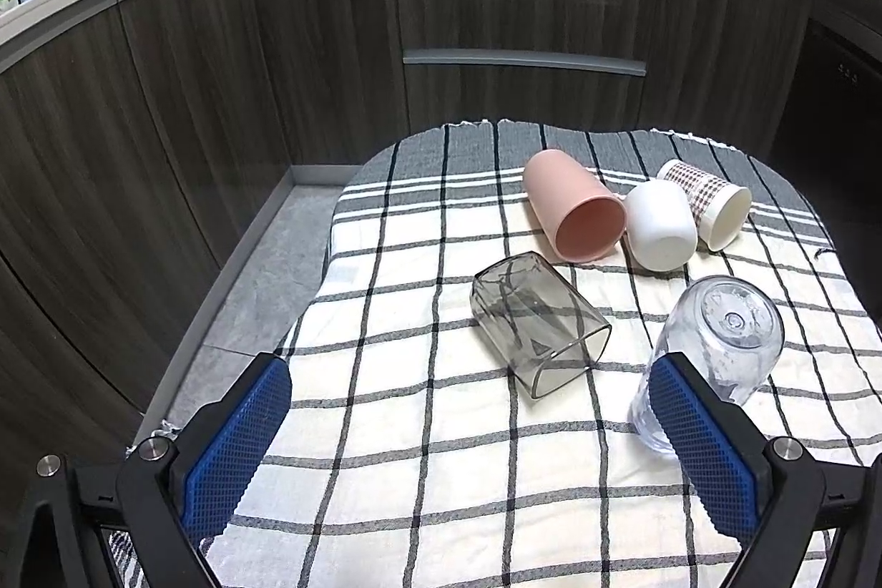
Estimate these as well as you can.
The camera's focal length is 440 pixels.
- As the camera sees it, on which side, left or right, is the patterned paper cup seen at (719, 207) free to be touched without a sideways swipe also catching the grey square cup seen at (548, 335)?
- right
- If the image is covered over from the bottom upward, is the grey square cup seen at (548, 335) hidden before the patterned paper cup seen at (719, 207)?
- yes
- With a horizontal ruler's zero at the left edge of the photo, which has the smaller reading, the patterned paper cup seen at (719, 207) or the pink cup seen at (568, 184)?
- the pink cup
